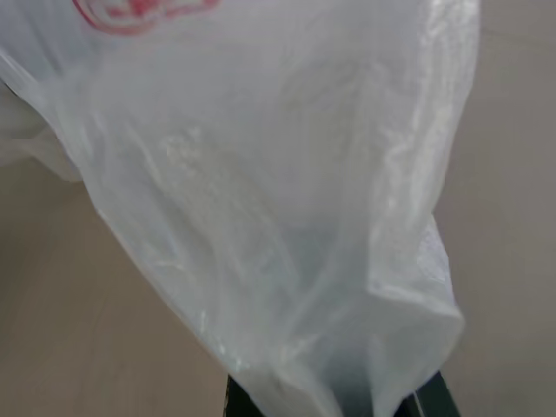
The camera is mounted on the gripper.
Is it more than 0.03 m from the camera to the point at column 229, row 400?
Yes.
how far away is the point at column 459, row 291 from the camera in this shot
Looks like 13.6 cm.
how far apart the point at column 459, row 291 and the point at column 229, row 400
Estimated: 10.5 cm.
